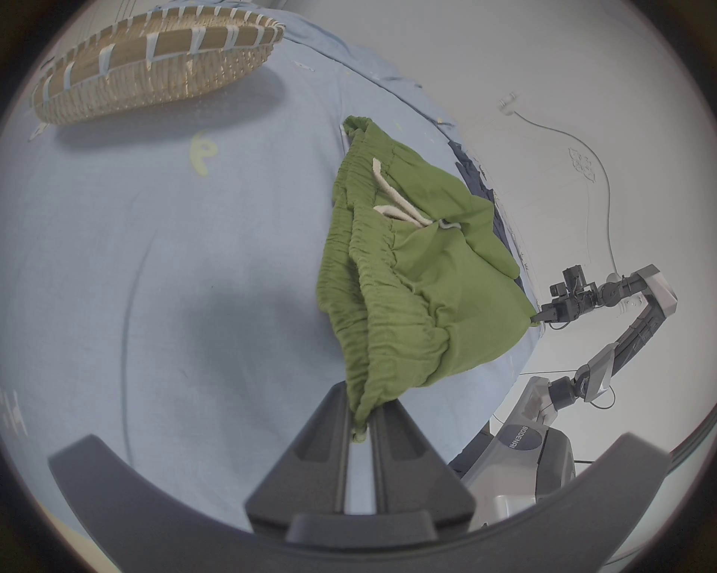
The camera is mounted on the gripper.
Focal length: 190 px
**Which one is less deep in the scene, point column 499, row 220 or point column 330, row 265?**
point column 330, row 265

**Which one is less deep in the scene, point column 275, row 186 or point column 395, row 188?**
point column 275, row 186

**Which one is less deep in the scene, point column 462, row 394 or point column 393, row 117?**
point column 462, row 394

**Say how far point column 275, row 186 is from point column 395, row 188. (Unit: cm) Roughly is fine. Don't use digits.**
eleven centimetres

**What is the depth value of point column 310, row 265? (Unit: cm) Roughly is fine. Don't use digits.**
thirteen centimetres

